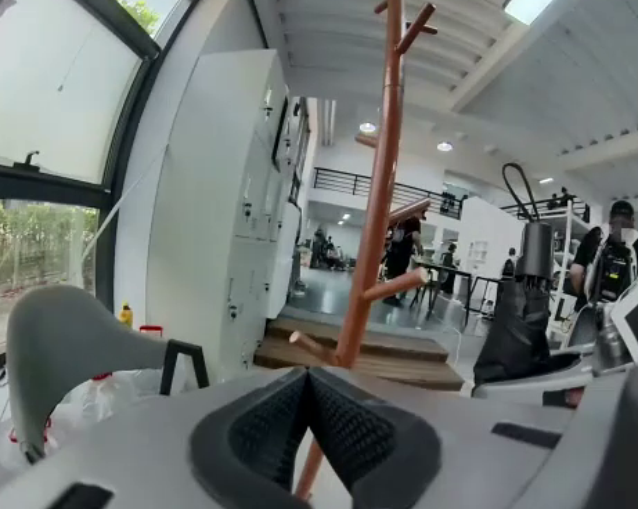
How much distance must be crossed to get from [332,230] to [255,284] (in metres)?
5.55

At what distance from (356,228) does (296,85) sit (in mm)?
4994

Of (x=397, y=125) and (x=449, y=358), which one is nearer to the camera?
(x=397, y=125)

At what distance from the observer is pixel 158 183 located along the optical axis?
75.9 centimetres

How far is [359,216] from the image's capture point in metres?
6.58

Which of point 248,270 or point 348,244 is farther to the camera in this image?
point 348,244

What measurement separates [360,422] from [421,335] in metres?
2.42

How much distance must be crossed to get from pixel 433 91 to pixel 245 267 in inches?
97.59

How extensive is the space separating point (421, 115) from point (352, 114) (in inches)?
158.71

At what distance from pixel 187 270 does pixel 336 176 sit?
6.33 meters

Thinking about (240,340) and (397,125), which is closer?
(397,125)

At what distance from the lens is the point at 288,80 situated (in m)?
1.87

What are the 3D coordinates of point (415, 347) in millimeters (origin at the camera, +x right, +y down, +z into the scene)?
(931, 876, 1796)

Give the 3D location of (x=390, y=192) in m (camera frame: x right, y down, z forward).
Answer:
(0.097, -0.083, 0.272)

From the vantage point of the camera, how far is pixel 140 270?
773 mm

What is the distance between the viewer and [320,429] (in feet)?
0.29

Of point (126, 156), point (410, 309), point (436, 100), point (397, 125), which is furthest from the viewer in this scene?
point (410, 309)

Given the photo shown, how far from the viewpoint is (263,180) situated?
100.3 centimetres

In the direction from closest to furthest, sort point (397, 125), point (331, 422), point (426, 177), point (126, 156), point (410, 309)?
point (331, 422), point (397, 125), point (126, 156), point (410, 309), point (426, 177)

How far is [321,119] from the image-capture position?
5.26 metres

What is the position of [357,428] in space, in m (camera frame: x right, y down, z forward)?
(0.016, 0.068, 0.067)

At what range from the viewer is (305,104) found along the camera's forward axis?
4476 millimetres

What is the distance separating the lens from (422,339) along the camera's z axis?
2.02 meters
